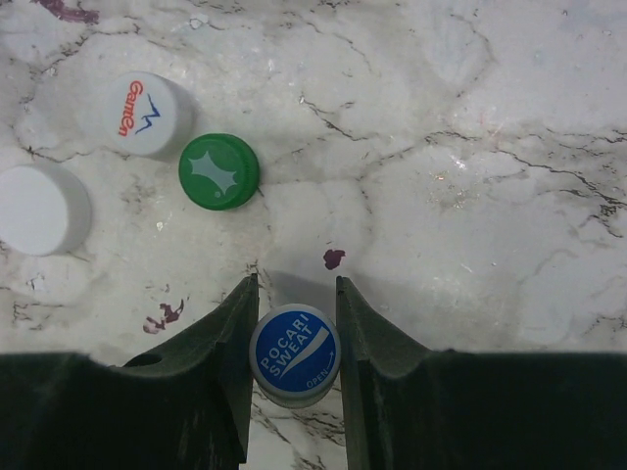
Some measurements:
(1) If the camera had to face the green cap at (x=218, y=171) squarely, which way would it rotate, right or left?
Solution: Left
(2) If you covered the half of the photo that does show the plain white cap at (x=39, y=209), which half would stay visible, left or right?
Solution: Right
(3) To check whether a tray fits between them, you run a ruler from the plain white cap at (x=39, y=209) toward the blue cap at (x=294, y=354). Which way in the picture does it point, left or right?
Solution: Right
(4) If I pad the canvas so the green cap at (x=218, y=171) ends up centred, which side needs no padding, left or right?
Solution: Right
